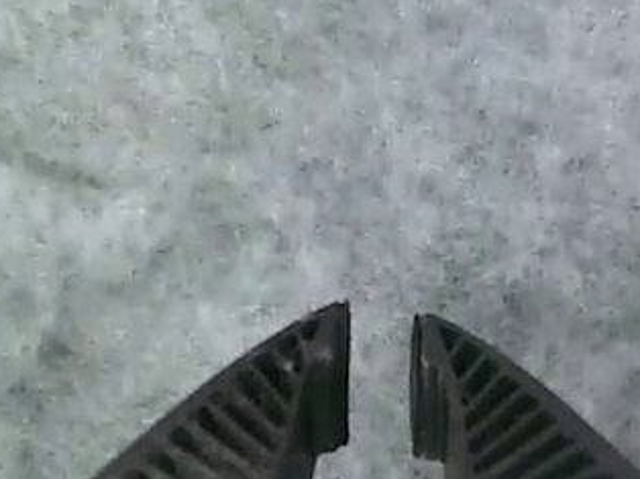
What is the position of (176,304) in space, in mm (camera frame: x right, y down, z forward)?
(-23, 11, 157)

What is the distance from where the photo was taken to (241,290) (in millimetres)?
156

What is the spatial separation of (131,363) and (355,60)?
0.206 feet

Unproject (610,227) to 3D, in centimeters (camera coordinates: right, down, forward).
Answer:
(4.9, -0.2, 15.0)

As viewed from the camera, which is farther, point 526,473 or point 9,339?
point 9,339

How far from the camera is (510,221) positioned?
151 mm

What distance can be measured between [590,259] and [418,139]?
36 millimetres

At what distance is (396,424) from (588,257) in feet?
0.138

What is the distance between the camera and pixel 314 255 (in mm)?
155

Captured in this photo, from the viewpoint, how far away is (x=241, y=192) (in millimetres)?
158

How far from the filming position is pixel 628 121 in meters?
0.153

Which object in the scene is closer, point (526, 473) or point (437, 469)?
point (526, 473)

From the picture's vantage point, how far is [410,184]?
0.506ft

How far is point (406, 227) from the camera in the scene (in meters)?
0.153

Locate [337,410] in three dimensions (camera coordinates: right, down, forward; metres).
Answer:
(0.002, 0.023, 0.123)

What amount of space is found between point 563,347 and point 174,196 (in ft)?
0.229

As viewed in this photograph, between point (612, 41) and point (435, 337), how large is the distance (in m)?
0.067

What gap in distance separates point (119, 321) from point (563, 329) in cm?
7.3

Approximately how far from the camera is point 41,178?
161mm

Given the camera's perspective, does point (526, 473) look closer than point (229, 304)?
Yes

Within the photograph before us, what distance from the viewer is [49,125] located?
16.2 centimetres
